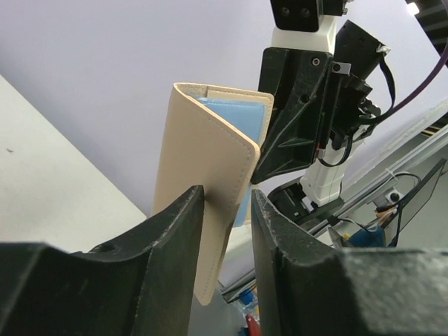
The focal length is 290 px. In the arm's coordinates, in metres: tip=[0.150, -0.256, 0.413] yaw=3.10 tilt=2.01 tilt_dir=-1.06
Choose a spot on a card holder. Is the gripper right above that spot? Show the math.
Card holder: pixel (216, 124)
Spot straight below the gripper: (220, 199)
Error right in the image ≈ -0.029 m
Error up in the image ≈ -0.001 m
Image right, in the arm's axes = (cos(yaw), sin(yaw)) = (cos(3.10), sin(3.10)) = (-0.999, 0.042)
Image up, in the arm's axes = (-sin(yaw), cos(yaw)) = (-0.042, -0.999)
Move = error right * image right + error up * image up = -0.029 * (-0.999, 0.042) + (-0.001) * (-0.042, -0.999) = (0.029, 0.000) m
New position = tip + move = (0.150, -0.256) + (0.029, 0.000) = (0.179, -0.256) m
Distance to move = sqrt(0.029^2 + 0.000^2) = 0.029 m
Lined up (within 0.02 m)? 0.029 >= 0.02, so no
